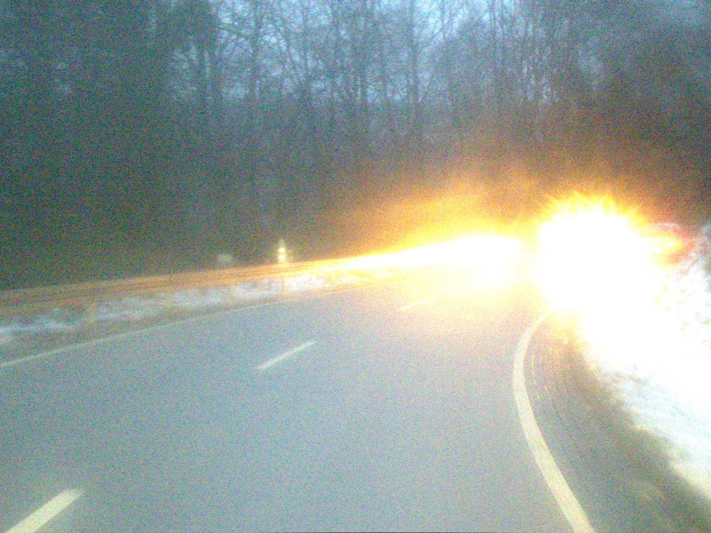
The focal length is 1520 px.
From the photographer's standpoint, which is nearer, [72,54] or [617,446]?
[617,446]

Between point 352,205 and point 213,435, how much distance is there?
42.3 meters

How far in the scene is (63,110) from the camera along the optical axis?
36390 millimetres

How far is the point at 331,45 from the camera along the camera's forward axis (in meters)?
60.5

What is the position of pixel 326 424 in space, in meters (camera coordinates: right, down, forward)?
(-0.23, 1.26, 12.23)

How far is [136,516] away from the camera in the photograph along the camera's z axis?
26.7 feet

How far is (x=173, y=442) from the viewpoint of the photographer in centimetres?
1118

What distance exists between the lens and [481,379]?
634 inches

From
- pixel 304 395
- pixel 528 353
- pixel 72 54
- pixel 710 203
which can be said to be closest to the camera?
pixel 304 395

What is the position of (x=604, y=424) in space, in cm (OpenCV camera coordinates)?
(211, 133, 1291)

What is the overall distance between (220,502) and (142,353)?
9506mm

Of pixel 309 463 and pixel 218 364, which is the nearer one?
pixel 309 463

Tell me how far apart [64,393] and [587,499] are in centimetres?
653

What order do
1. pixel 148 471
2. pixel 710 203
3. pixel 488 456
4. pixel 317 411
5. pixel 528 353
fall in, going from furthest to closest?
pixel 710 203 > pixel 528 353 > pixel 317 411 > pixel 488 456 > pixel 148 471

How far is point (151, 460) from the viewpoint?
10.1m

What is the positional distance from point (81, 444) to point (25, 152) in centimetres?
2053

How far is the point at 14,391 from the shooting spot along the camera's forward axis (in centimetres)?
1456

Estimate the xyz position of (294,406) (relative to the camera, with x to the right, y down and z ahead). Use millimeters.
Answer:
(-539, 1237, 13527)

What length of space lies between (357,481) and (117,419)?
11.3 ft

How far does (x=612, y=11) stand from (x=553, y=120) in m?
38.0

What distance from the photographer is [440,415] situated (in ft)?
42.9

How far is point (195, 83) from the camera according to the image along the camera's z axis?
39884 mm
